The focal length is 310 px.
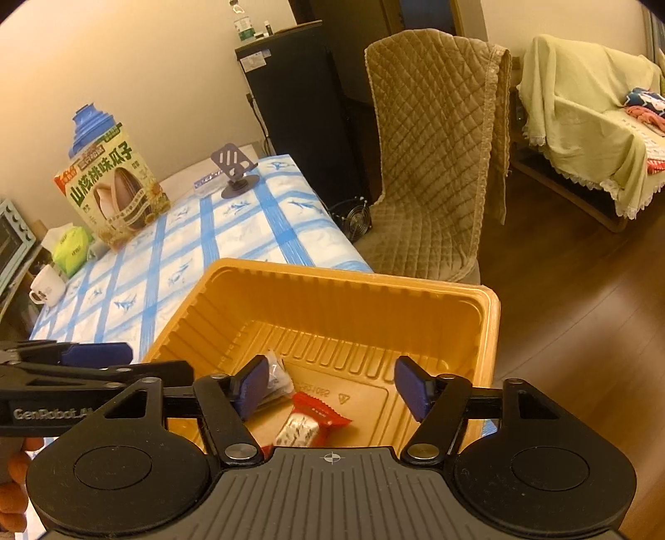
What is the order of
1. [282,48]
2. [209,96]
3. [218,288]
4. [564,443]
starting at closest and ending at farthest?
[564,443]
[218,288]
[282,48]
[209,96]

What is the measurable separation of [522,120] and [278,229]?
1831 mm

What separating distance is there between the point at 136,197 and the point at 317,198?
42.7 cm

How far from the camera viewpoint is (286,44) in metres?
0.761

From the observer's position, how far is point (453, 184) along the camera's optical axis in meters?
0.671

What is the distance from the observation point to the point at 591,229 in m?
1.170

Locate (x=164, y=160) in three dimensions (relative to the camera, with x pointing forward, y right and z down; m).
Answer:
(1.130, -0.721, -0.547)

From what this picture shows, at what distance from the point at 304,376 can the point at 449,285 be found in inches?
5.82

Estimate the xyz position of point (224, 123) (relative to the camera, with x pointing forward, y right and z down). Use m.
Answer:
(1.123, -0.449, -0.689)

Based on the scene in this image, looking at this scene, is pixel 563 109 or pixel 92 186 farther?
pixel 563 109

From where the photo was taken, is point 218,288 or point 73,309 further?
point 73,309

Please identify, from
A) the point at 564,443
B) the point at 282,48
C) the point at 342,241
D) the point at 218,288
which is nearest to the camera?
the point at 564,443

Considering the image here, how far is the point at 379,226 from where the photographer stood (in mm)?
913

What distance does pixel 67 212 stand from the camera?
1076 mm

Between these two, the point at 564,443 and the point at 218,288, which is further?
the point at 218,288

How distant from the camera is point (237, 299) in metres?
0.319

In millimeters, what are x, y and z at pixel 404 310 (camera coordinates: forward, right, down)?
(233, 56, 18)

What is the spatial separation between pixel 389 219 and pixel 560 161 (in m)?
1.172

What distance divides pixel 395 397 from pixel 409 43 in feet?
2.418

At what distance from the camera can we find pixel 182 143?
1111mm

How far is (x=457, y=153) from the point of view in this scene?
600 millimetres

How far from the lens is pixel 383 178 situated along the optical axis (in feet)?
3.096

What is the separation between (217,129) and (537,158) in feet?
6.217
